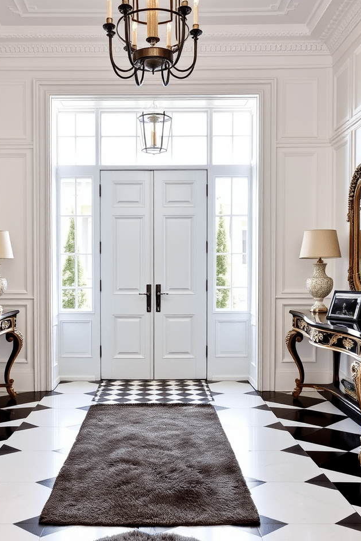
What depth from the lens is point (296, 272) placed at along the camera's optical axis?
5.90 m

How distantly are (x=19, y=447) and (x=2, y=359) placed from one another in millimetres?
2081

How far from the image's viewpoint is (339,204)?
5752 millimetres

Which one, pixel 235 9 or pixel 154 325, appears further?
pixel 154 325

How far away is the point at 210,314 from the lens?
649 cm

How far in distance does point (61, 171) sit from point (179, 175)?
129cm

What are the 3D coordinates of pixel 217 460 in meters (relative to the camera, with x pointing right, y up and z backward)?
(0.23, -1.19, -3.54)

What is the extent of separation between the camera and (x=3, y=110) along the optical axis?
19.2 feet

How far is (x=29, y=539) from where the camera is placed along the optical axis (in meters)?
2.44

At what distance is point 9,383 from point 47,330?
66cm

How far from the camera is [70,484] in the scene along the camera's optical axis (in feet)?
10.1

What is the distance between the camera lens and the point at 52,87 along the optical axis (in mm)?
5866

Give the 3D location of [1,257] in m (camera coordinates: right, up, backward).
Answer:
(-1.64, 0.12, -5.25)

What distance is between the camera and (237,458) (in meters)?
3.63

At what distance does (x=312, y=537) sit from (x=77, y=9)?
4.72 m

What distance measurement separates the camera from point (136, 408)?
16.1 ft

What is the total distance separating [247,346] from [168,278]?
3.83 feet

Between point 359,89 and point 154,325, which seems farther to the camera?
point 154,325

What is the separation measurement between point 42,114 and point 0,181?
77 cm

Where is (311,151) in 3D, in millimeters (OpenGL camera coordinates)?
(1283, 1161, -5957)
